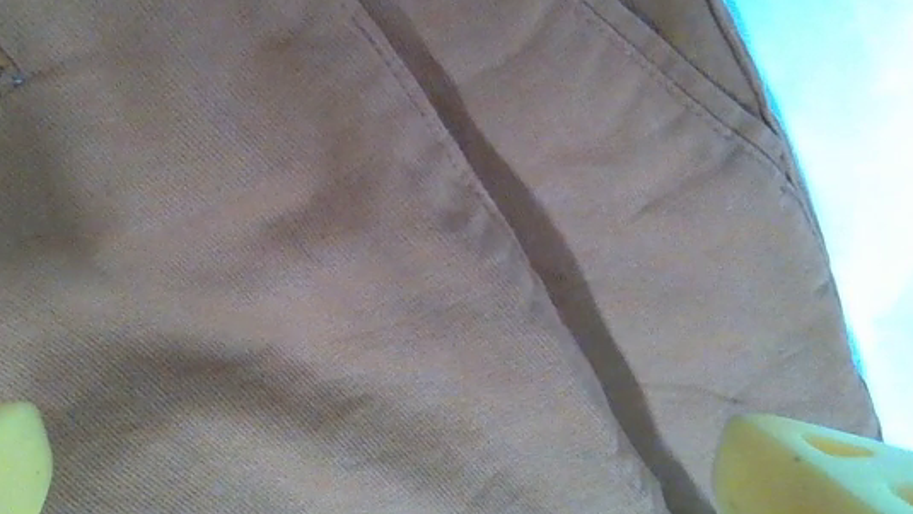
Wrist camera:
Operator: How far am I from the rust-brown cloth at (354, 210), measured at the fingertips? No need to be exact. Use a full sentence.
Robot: The rust-brown cloth at (354, 210) sits 2 inches from the gripper's fingertips.
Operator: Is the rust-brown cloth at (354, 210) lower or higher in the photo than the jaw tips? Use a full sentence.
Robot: The rust-brown cloth at (354, 210) is higher in the photo.
